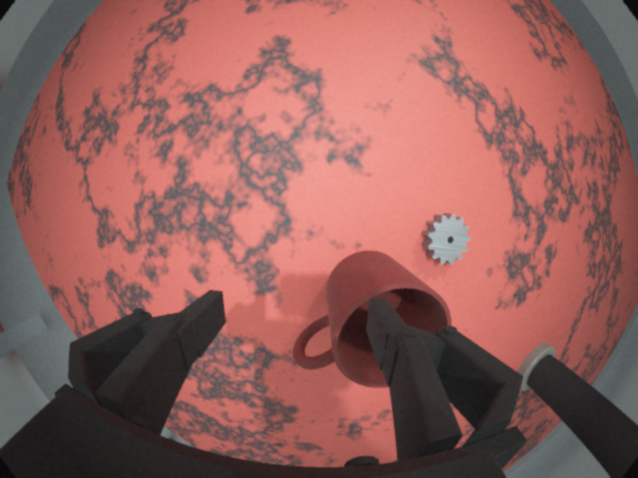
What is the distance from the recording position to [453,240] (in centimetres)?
20.3

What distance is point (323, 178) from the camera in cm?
20.9

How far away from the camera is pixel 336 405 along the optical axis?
0.250 meters

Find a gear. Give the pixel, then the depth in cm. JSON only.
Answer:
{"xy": [441, 235], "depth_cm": 20.1}

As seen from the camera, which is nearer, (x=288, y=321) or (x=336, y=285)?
(x=336, y=285)

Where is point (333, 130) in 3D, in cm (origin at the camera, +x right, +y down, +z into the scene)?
(1.3, -9.8, 20.3)

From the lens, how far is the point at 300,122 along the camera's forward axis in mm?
201

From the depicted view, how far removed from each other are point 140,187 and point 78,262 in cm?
17.6

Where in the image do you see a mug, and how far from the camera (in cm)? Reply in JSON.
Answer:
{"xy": [351, 292], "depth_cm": 14.5}

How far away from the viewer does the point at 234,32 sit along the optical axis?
0.597ft

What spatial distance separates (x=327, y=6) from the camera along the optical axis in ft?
0.583

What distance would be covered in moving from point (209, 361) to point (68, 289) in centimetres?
27.9

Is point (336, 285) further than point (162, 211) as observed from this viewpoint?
No

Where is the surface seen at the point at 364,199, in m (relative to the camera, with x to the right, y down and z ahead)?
(0.041, -0.036, 0.213)

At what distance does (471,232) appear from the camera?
0.716ft

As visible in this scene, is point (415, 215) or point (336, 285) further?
point (415, 215)

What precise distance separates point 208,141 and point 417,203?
209mm

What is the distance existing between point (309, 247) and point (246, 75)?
183 mm

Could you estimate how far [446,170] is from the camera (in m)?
0.208
